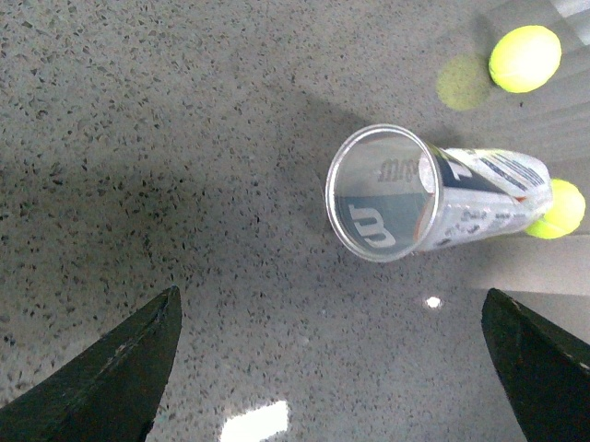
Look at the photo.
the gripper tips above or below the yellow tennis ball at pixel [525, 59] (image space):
Below.
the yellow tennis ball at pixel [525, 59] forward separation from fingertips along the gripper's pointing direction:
34 cm.
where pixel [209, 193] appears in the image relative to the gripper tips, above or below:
Above.
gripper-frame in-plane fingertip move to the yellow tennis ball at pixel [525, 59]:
Right by 23 cm, then up by 3 cm.
